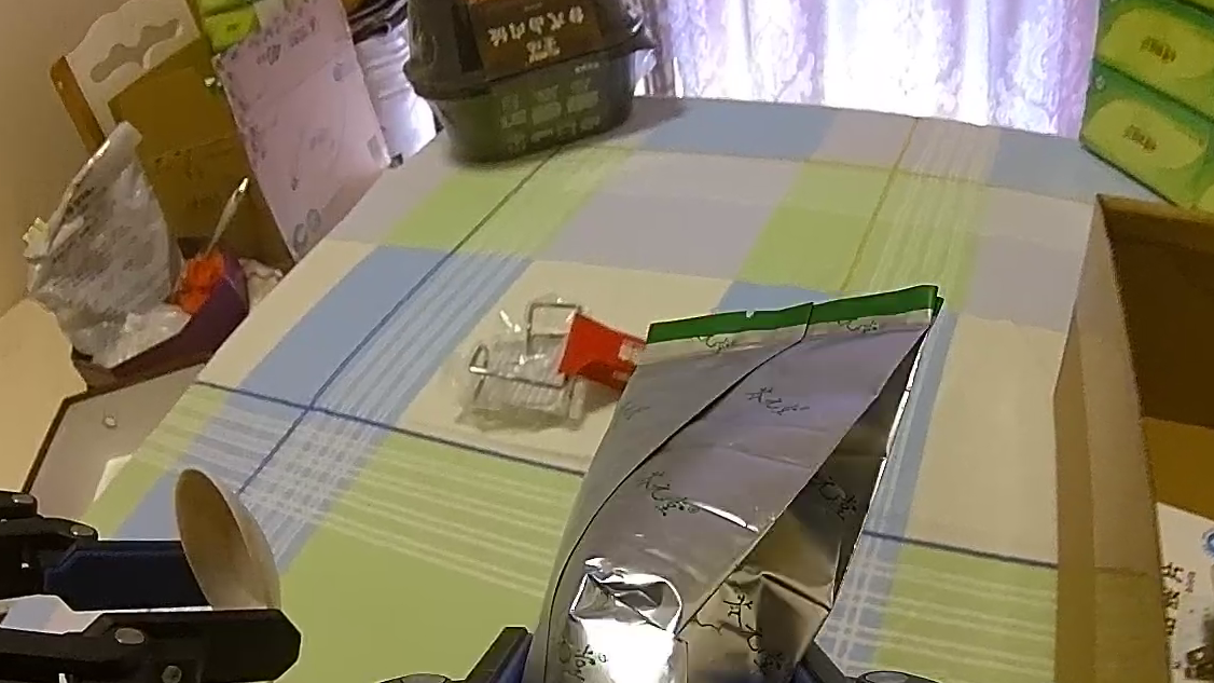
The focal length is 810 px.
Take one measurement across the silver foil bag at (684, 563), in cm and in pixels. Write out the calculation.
Actual span ≈ 4.1 cm
Endpoints: (567, 524), (828, 611)
Span in the image = √((828 − 567)² + (611 − 524)²) = 275 px
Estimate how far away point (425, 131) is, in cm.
160.5
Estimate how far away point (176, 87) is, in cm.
100.2
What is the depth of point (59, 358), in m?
1.093
